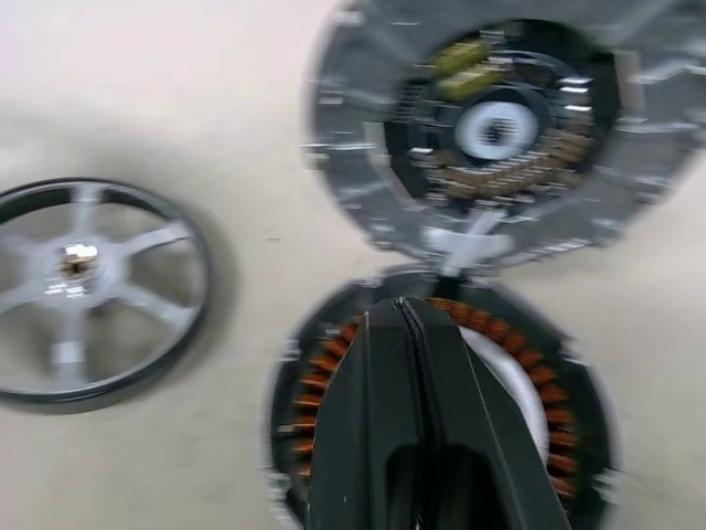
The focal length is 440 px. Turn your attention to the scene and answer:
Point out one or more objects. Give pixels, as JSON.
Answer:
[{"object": "housing", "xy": [314, 409]}]

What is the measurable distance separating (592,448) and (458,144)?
91 millimetres

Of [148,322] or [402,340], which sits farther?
[148,322]

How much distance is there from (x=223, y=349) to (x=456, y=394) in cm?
10.8

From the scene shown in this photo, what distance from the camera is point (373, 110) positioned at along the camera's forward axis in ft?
0.358

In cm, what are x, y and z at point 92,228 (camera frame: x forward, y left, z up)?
(15.2, 9.1, 1.3)

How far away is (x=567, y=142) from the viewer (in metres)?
0.111

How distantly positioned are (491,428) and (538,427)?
7.6 cm

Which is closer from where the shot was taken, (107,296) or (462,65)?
(462,65)

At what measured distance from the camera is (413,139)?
0.115 m

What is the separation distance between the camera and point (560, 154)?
0.370ft

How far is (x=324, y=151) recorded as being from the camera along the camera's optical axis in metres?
0.117

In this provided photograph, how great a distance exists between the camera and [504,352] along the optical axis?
0.135 metres

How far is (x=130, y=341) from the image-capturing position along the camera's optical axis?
0.153 meters

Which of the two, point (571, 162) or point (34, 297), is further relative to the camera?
point (34, 297)

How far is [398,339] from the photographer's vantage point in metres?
0.075

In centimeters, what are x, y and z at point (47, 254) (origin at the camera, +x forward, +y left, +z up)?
(14.3, 10.0, 0.3)
